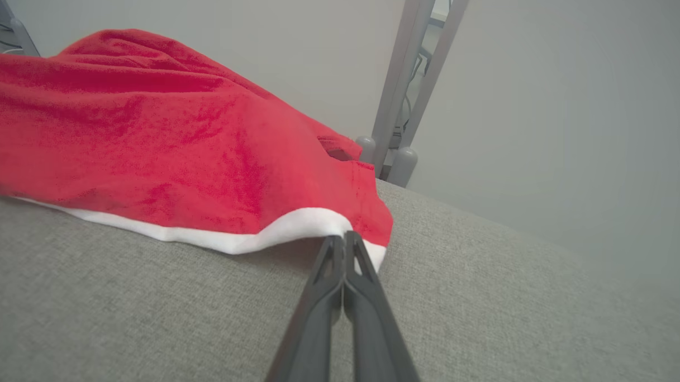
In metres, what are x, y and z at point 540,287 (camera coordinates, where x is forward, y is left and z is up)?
(0.197, -0.145, -0.070)

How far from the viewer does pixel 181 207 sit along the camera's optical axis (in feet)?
0.496

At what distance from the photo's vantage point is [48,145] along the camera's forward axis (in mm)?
154

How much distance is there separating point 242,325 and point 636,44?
436 mm

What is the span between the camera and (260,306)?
14.2cm

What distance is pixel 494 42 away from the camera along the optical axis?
1.067 ft

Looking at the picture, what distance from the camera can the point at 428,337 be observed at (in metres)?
0.152

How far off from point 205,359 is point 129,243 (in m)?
0.075

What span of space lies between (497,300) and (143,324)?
0.203 m

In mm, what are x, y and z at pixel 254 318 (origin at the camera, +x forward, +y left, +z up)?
(138, 43, -64)

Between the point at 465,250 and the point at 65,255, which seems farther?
the point at 465,250

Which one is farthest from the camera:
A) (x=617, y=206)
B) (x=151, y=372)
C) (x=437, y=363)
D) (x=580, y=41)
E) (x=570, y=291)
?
(x=617, y=206)

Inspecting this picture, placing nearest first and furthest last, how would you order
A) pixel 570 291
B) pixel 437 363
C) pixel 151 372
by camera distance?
pixel 151 372
pixel 437 363
pixel 570 291

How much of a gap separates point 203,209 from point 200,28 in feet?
1.513

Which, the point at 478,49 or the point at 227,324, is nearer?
the point at 227,324

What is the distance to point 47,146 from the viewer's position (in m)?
0.153

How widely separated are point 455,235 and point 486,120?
9.60 inches

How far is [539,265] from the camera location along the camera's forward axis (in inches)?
8.43

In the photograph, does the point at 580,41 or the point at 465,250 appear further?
the point at 580,41

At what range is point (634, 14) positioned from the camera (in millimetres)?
255

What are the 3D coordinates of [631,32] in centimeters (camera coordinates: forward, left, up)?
(26.4, -29.7, 16.2)

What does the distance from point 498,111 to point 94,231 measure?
1.423ft

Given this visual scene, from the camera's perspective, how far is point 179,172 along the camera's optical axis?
0.539ft
